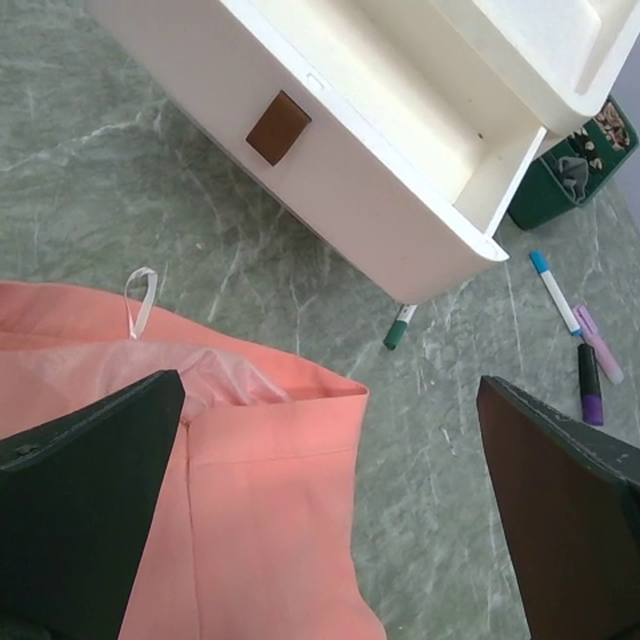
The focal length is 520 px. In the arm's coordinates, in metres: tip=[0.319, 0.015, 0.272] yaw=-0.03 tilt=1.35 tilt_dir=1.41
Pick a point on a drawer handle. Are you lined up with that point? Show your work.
Drawer handle: pixel (280, 126)
Spot straight below the gripper: (148, 485)
Error right in the picture: about 0.001 m
Error up in the picture: about 0.154 m
Picture right, in the arm's axes = (cos(yaw), sin(yaw)) = (cos(-0.03), sin(-0.03)) = (1.000, -0.030)
Picture up, in the arm's axes = (-sin(yaw), cos(yaw)) = (0.030, 1.000)
Move = error right * picture right + error up * picture up = 0.001 * (1.000, -0.030) + 0.154 * (0.030, 1.000) = (0.006, 0.154) m
New position = tip + move = (0.319, 0.015) + (0.006, 0.154) = (0.325, 0.169) m
Length of the move = sqrt(0.006^2 + 0.154^2) = 0.154 m
Lined up (within 0.02 m)? 0.154 >= 0.02, so no
